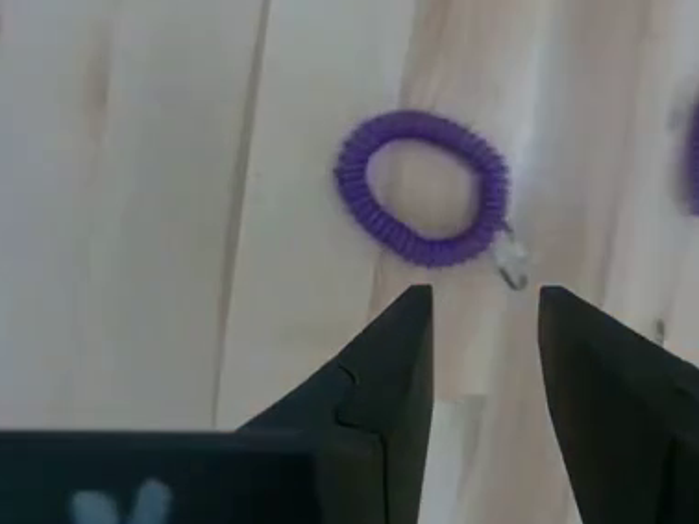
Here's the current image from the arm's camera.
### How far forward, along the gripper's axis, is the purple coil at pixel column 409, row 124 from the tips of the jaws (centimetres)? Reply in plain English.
Looking down the gripper's axis, the fingertips are behind the purple coil at pixel column 409, row 124 by 9.0 cm.

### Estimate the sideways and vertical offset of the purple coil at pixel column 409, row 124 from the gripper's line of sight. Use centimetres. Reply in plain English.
The planar move that aligns the end effector with the purple coil at pixel column 409, row 124 is 1.7 cm to the left and 1.2 cm up.

